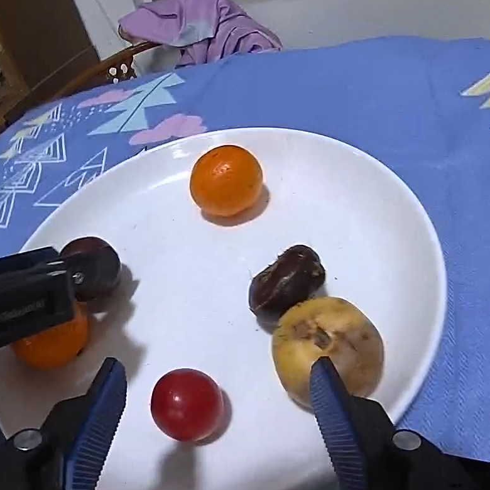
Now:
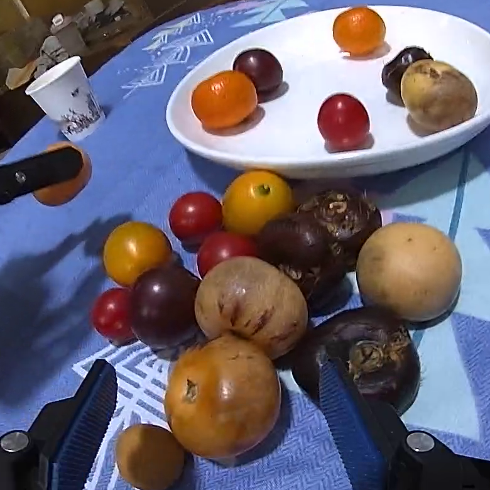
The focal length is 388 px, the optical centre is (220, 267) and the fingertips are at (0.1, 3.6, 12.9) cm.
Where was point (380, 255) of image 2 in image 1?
out of view
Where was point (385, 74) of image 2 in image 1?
[254, 302]
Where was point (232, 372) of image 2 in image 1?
out of view
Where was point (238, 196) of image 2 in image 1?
out of view
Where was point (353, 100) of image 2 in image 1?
[201, 381]
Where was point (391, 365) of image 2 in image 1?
out of view
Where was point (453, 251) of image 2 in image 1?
out of view
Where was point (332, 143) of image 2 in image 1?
[174, 436]
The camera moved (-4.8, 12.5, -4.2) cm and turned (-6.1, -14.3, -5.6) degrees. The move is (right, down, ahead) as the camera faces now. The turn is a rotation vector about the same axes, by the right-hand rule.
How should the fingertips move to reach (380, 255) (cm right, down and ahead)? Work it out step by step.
Match in image 1: out of view, so can't triangulate
Estimated depth ≈ 13.9 cm
Right of the camera ≈ 6.1 cm
Down from the camera ≈ -0.4 cm
Offset = (right, down, depth) - fingertips = (6.1, -0.4, 13.9) - (0.1, 3.6, 12.9) = (6.0, -4.0, 1.0) cm
Would the fingertips close on that exact spot? no
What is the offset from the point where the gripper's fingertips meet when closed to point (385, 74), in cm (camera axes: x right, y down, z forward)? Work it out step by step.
Match in image 1: (254, 302)
Lens distortion: too large to triangulate
Estimated depth ≈ 21.2 cm
Right of the camera ≈ 10.7 cm
Down from the camera ≈ -12.5 cm
Offset = (right, down, depth) - fingertips = (10.7, -12.5, 21.2) - (0.1, 3.6, 12.9) = (10.6, -16.1, 8.3) cm
Would the fingertips close on that exact spot? no
